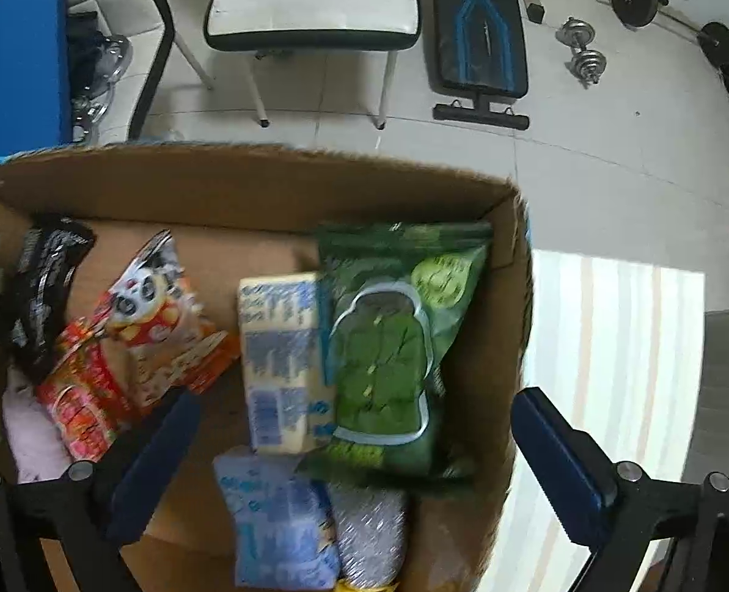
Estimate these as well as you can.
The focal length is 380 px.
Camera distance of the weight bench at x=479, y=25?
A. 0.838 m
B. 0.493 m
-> A
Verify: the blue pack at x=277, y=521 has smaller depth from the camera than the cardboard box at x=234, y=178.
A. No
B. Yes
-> A
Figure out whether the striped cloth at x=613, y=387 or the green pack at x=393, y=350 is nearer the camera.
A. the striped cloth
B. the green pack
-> B
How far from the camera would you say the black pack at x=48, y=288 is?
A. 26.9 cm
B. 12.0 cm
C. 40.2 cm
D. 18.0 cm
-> D
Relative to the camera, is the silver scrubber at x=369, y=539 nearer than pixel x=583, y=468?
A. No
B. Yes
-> A
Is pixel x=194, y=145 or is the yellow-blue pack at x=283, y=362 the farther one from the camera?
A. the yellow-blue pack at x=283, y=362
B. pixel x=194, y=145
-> A
